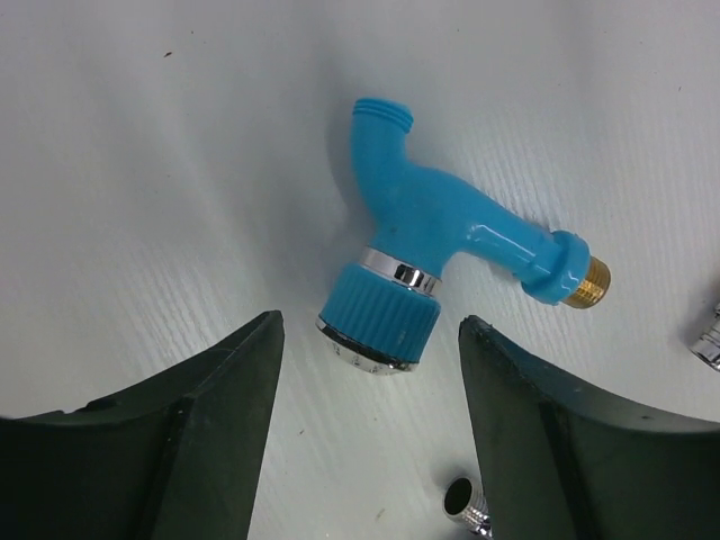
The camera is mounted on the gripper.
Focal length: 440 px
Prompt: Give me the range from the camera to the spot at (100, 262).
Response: around 6.2 in

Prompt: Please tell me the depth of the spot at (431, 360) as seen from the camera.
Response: around 7.2 in

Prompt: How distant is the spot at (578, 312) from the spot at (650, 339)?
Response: around 1.5 in

